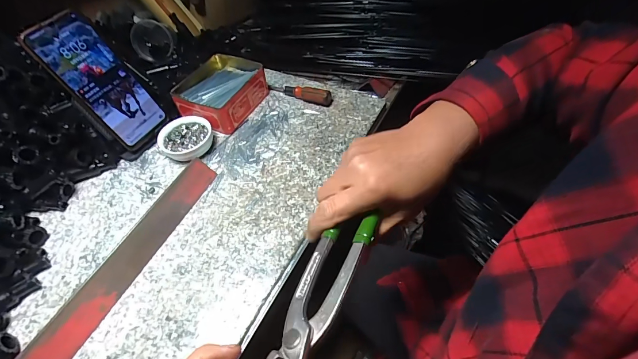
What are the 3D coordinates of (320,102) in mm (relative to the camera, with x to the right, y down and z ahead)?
(2, -120, 500)

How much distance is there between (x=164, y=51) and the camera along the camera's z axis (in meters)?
0.554

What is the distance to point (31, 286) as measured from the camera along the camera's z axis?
34.3cm

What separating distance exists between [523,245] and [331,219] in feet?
0.444

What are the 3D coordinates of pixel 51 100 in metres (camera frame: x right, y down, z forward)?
(-0.365, -0.108, 0.437)

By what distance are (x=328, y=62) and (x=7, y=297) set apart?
0.524 metres

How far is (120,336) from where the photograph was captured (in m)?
0.309

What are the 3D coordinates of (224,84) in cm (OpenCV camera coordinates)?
(-14.8, -14.9, 50.2)

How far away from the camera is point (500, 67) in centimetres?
28.7

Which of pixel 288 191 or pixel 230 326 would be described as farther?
pixel 288 191

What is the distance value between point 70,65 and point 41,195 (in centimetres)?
16.4

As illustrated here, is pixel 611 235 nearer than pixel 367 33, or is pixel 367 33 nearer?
pixel 611 235

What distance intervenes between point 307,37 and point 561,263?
0.518 metres

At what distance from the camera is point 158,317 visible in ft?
1.044

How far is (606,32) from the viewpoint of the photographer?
0.274 m

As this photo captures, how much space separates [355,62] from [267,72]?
6.19 inches

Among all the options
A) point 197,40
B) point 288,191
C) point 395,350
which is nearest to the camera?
point 288,191

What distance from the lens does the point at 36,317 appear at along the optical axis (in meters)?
0.326

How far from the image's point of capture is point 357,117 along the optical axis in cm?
48.5

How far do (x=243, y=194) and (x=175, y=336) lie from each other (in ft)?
0.559

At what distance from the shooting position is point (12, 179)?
1.213 ft

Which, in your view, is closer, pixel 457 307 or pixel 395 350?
pixel 457 307

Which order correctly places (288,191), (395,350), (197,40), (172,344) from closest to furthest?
(172,344), (288,191), (395,350), (197,40)
